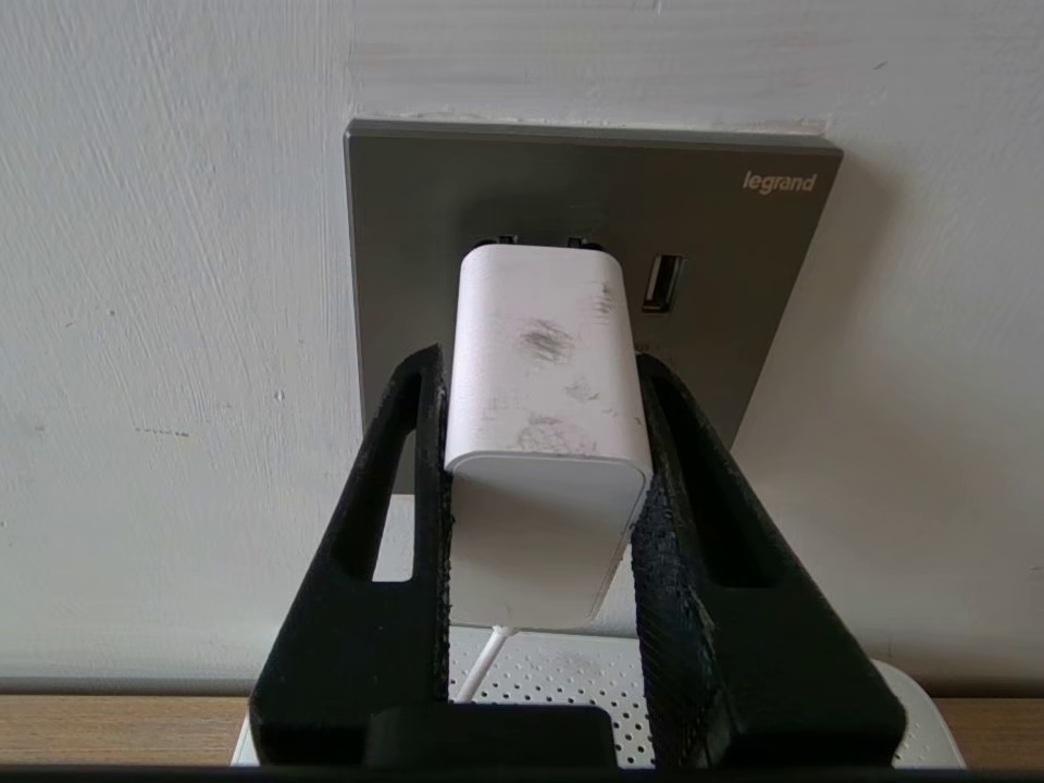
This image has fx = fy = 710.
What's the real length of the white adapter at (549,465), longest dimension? ~0.069 m
